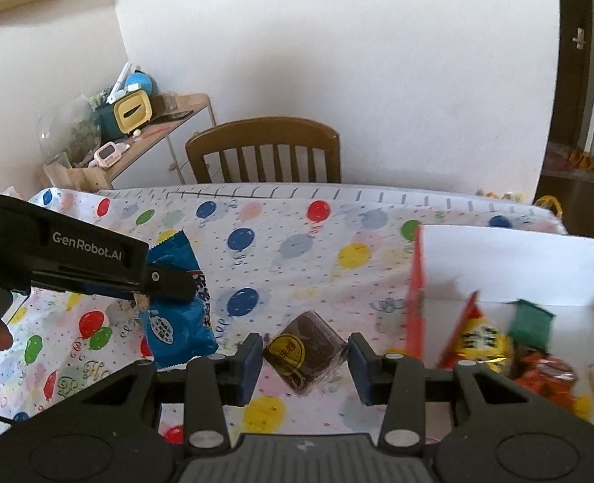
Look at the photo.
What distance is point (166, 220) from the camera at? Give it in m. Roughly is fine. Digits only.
0.59
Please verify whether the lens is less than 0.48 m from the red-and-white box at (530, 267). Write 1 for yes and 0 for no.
1
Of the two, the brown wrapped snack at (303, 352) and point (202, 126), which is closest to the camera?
brown wrapped snack at (303, 352)
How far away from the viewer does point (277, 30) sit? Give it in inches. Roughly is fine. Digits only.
38
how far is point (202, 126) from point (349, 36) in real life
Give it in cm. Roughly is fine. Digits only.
61
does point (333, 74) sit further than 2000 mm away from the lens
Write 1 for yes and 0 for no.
0
